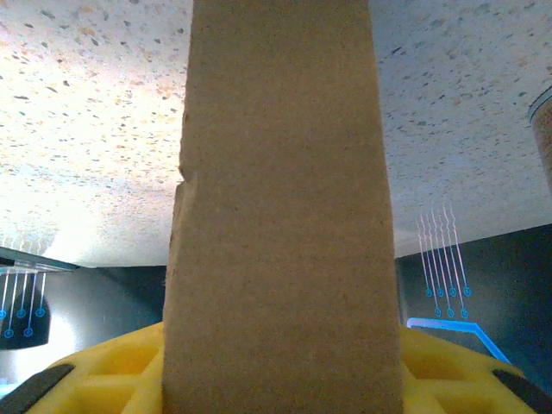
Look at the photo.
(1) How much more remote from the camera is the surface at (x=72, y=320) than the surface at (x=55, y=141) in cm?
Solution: 57.7
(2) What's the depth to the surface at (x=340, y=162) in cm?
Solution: 6.2
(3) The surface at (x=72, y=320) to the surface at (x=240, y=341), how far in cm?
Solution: 83.8
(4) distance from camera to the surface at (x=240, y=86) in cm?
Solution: 6.5
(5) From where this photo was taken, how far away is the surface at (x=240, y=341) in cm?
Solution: 5.8
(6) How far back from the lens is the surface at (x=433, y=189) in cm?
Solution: 26.3
